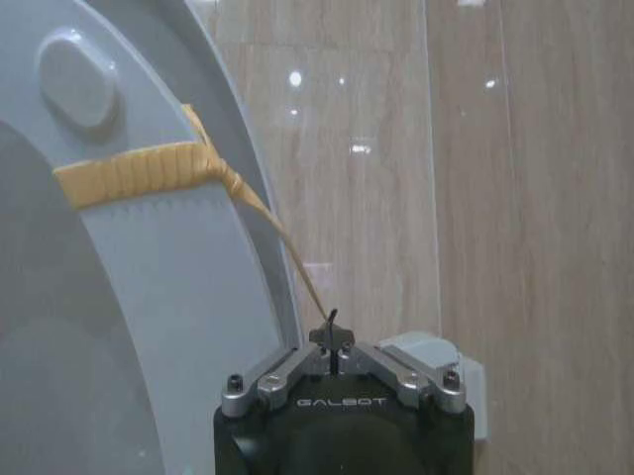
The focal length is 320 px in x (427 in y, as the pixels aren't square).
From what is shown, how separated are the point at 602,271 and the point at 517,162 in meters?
0.17

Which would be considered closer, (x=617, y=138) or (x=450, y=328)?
(x=617, y=138)

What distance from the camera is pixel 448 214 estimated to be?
0.66 m

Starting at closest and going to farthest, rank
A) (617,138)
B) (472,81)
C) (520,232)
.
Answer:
(617,138)
(520,232)
(472,81)

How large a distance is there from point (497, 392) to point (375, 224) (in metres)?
0.31

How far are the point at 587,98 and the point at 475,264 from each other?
25.5 cm

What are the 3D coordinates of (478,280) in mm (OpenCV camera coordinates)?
(268, 46, 544)

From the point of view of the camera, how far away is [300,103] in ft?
2.28

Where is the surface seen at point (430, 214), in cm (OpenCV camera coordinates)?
(23.1, -4.7, 67.6)

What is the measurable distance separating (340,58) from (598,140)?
504 millimetres

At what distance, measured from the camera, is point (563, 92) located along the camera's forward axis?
0.38 m

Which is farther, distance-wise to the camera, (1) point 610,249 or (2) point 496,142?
(2) point 496,142

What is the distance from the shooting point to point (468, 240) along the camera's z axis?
1.916 feet

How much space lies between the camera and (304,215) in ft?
2.18

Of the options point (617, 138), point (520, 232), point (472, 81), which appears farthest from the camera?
point (472, 81)

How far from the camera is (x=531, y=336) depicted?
42.2cm

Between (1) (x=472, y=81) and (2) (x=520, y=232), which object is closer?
(2) (x=520, y=232)

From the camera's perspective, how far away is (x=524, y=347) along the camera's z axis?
434mm

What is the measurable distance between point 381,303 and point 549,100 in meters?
0.37

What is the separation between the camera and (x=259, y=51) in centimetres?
70.1

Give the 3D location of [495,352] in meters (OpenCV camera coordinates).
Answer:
(0.269, 0.124, 0.493)

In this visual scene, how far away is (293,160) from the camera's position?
67.8 cm

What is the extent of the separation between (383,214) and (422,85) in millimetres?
241
